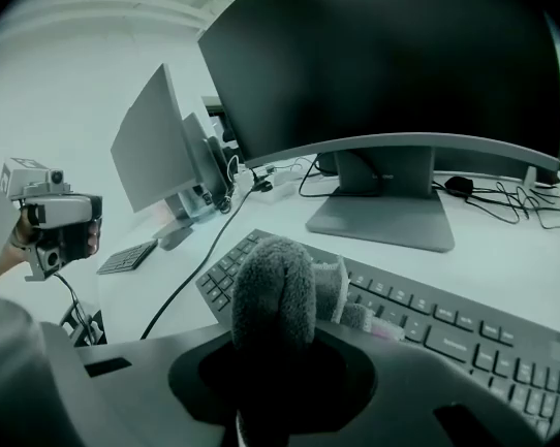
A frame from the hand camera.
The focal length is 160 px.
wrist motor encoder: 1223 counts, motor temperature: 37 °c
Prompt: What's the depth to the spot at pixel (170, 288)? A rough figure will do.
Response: ~227 mm

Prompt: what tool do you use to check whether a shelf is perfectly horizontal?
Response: a spirit level

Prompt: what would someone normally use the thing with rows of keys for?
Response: it's used for typing text and commands into a computer.

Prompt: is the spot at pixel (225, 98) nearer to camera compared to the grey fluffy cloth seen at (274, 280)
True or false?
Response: false

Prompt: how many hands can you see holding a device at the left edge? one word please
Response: one

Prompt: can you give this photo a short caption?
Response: a fuzzy grey object sits in front of a gripper at a white desk with computer gear.

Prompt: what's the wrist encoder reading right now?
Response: the wrist encoder reads 1223 counts.

